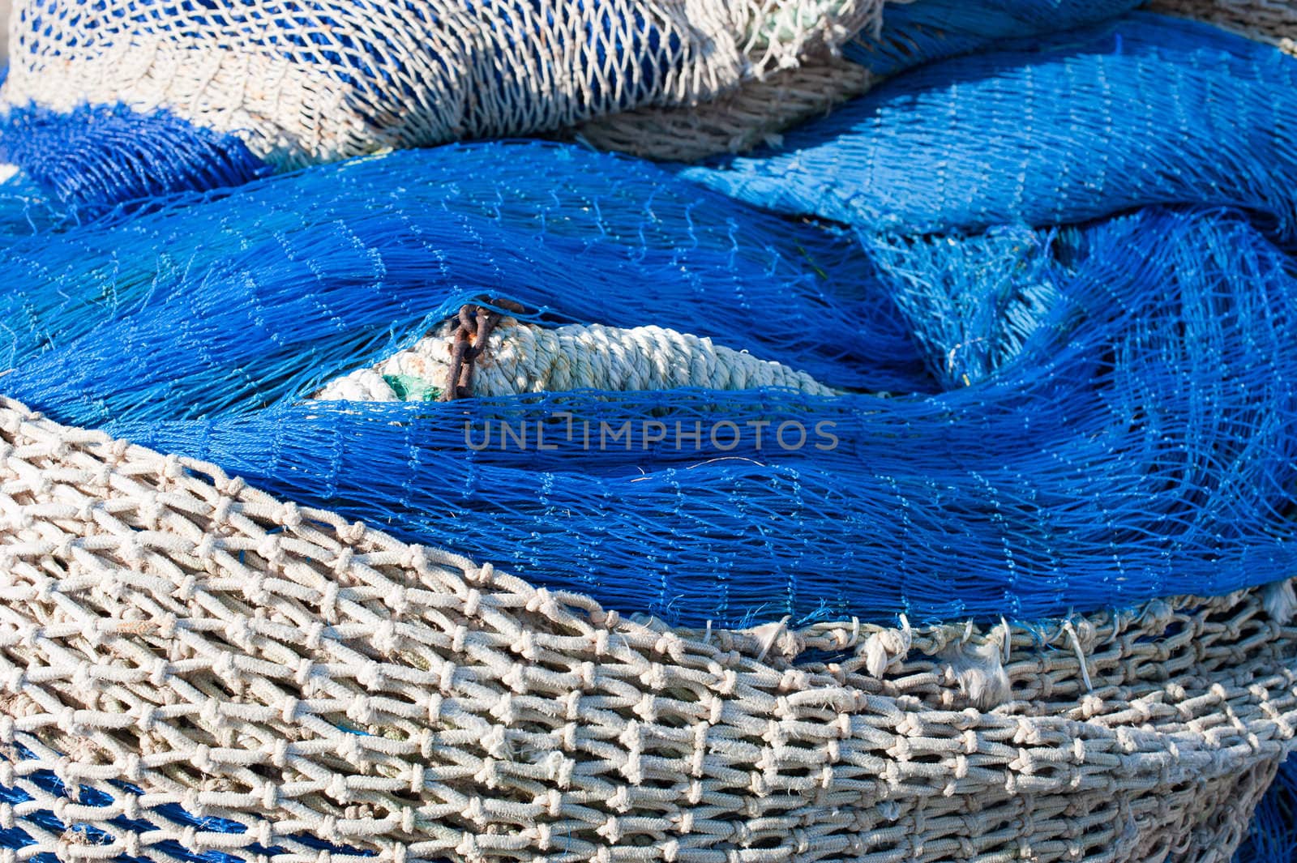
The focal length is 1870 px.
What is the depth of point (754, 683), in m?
1.406
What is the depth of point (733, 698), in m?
1.404
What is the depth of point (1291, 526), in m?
1.663
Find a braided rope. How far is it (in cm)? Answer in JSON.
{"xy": [568, 365], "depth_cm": 152.3}
